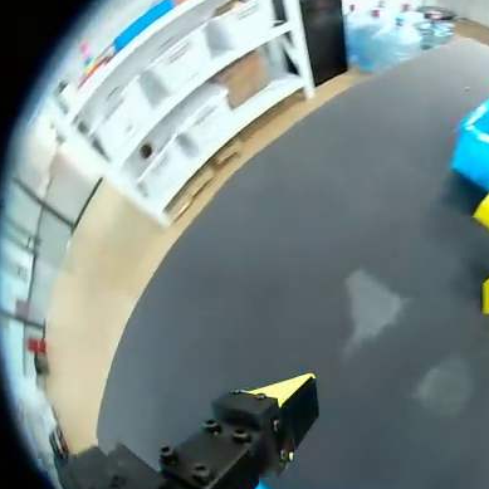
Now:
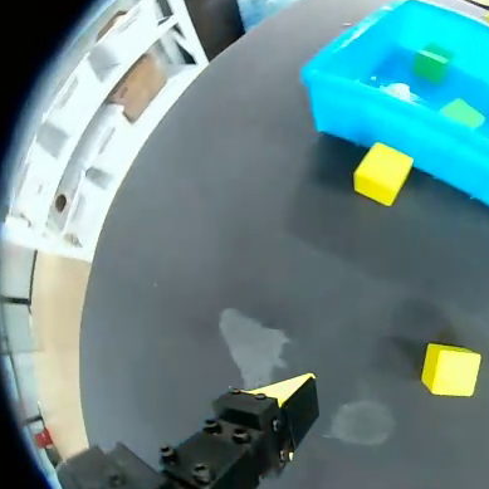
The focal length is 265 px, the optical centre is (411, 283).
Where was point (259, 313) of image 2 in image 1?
[387, 281]
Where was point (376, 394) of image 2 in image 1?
[462, 364]
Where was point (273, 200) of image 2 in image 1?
[413, 206]
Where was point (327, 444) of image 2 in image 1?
[408, 401]
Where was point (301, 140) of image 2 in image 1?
[438, 171]
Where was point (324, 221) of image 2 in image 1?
[450, 231]
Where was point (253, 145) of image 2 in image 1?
[399, 162]
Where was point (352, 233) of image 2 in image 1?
[468, 244]
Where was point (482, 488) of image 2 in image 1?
out of view
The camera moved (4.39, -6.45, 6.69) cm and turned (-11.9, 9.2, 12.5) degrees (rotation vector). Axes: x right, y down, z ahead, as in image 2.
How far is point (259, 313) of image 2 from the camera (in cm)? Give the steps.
Same point in image 1: (387, 281)
Lens distortion: too large to triangulate
Depth ≈ 17.0 cm
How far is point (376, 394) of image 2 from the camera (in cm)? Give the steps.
Same point in image 1: (462, 364)
Lens distortion: too large to triangulate
Depth ≈ 18.3 cm
